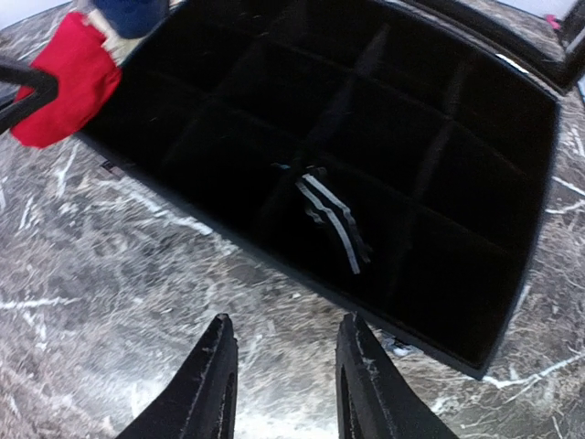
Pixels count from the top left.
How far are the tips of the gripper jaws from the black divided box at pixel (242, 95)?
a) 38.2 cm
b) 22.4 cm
b) 22.4 cm
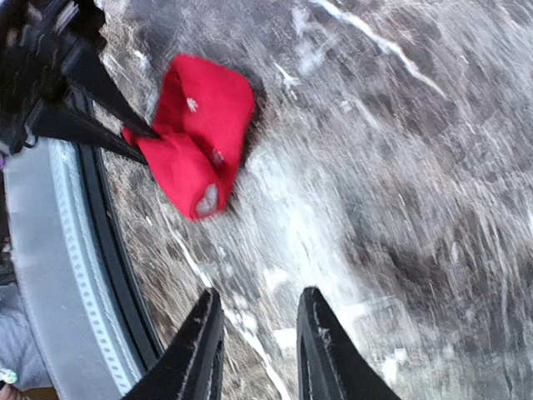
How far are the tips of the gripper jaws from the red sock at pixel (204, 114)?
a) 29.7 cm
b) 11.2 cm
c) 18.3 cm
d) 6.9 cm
b) 11.2 cm
